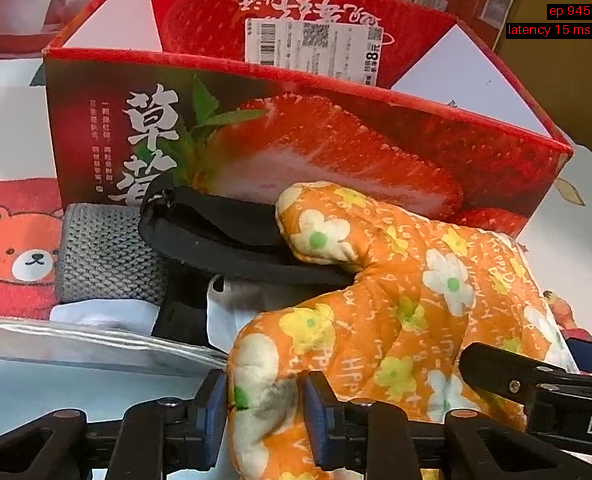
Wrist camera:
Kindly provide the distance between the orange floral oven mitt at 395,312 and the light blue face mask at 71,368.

It comes to 0.132 m.

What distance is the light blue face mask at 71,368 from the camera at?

Looks like 0.160 m.

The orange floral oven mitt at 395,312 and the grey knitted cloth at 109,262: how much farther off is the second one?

It's 0.041 m farther away.

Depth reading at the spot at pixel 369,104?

Roughly 0.226 m from the viewpoint.

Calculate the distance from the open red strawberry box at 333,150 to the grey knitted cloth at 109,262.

Roughly 0.132 m.

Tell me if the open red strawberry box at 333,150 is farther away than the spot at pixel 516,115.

no

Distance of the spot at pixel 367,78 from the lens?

It's about 0.442 m away.

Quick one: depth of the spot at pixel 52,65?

That's 0.199 m.

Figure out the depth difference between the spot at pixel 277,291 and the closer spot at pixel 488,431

The spot at pixel 277,291 sits 0.117 m further back.

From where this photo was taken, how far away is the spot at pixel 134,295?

It's 0.231 m away.

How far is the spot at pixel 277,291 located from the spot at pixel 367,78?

Close to 0.311 m.

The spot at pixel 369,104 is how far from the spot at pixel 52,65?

Roughly 0.161 m.

